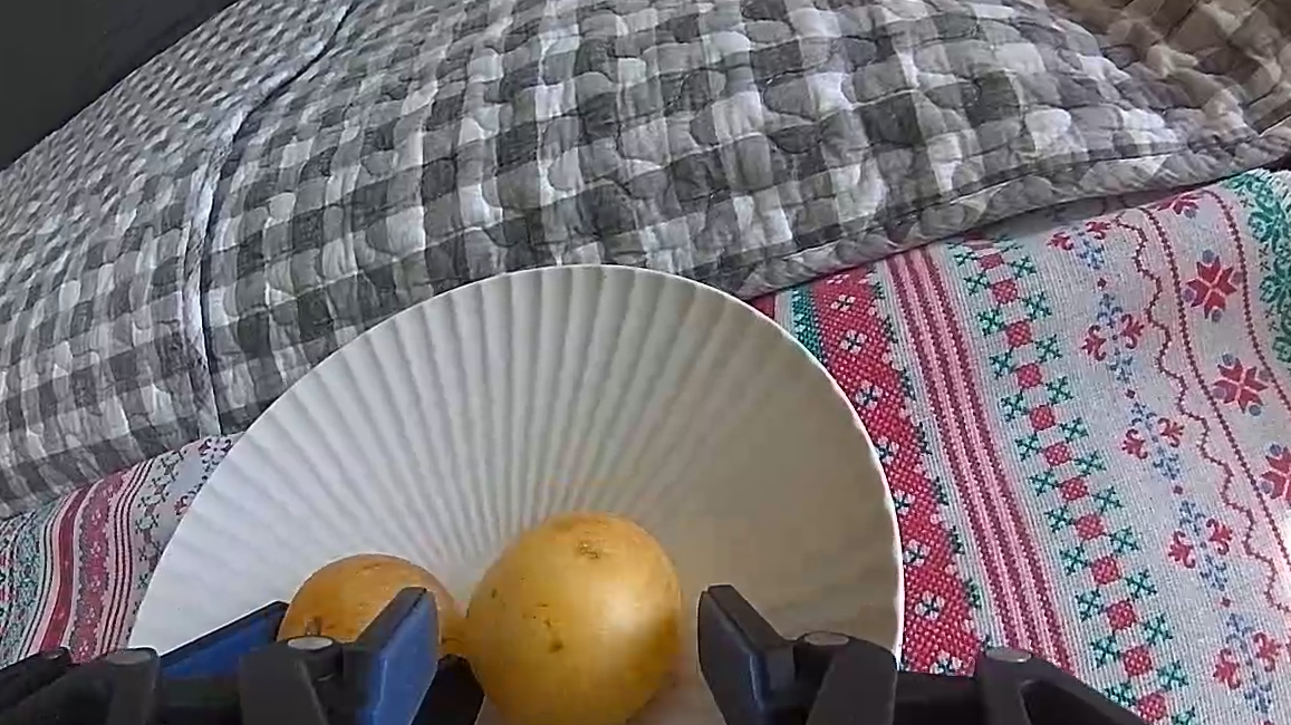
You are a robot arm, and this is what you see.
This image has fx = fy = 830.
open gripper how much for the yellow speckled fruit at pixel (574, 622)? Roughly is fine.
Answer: 47 millimeters
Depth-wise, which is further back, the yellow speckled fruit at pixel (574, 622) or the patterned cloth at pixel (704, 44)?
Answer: the patterned cloth
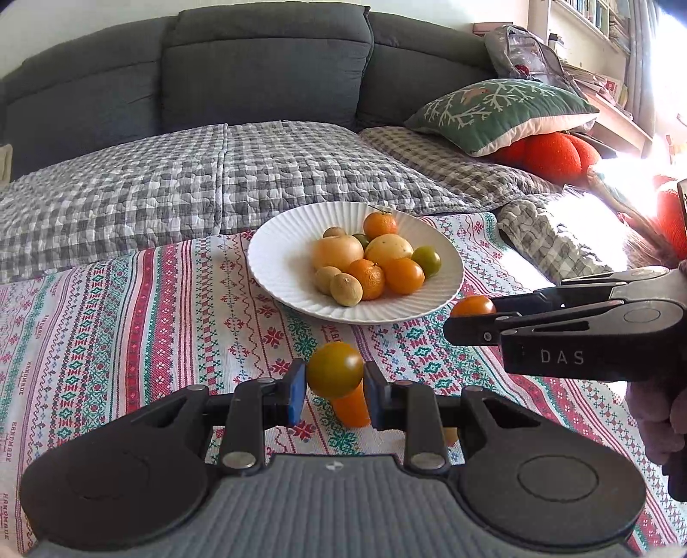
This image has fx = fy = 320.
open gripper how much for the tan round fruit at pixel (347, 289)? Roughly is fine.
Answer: 30 millimeters
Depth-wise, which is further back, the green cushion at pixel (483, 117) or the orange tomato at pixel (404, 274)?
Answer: the green cushion
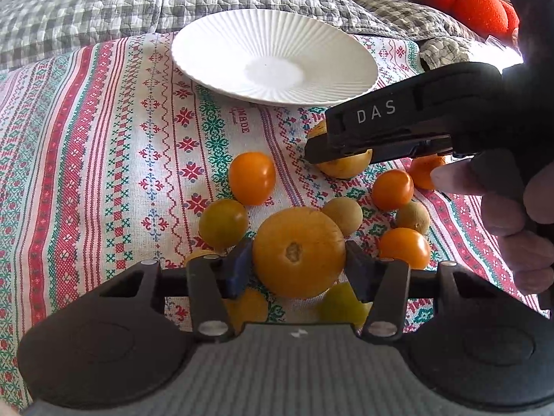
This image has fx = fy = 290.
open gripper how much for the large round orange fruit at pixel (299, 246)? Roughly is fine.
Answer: 45 millimeters
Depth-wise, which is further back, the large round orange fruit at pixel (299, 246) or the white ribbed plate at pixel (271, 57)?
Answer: the white ribbed plate
